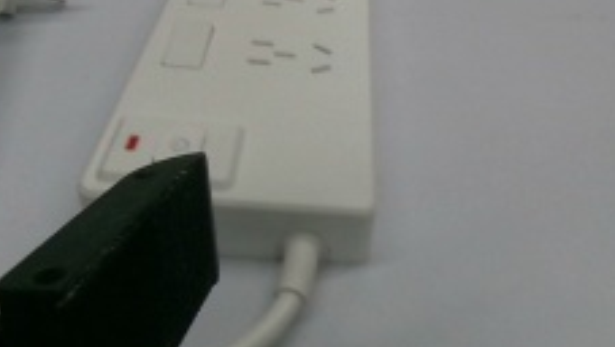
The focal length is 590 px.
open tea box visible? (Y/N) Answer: N.
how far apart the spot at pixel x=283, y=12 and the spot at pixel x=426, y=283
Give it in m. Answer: 0.133
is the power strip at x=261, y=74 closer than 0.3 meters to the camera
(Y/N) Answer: Y.
